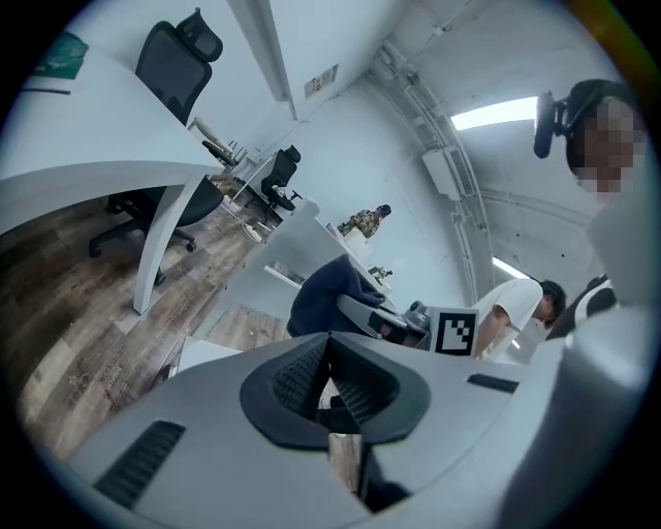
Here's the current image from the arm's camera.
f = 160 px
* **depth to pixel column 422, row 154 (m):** 2.362
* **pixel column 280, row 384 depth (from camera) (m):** 0.067
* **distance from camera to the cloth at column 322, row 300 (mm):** 221
